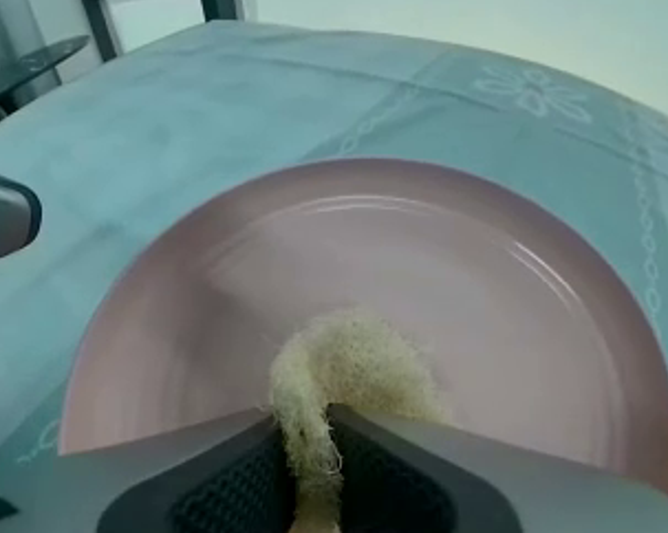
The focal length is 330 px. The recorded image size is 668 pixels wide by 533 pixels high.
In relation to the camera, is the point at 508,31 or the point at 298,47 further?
the point at 508,31

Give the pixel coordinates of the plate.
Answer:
[494, 267]

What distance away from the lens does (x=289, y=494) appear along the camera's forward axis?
0.312 ft

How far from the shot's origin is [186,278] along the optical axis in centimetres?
16.3

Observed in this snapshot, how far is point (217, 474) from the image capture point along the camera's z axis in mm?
63

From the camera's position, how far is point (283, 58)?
41.6cm

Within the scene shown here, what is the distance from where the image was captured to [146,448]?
0.070 meters

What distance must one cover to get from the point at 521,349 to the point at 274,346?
0.394 feet

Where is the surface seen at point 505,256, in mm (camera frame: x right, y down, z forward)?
(97, -5, 177)

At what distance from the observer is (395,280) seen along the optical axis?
17.8 cm

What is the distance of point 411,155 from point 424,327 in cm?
15.5

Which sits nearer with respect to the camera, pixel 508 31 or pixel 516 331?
pixel 516 331

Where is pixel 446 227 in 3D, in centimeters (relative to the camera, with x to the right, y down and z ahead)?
(6.7, -2.2, 19.1)

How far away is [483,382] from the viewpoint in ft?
0.475

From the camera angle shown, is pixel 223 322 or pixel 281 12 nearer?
pixel 223 322

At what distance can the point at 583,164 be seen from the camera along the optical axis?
0.256m

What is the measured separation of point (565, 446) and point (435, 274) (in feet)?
0.344

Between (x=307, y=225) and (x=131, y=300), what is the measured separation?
10.5cm
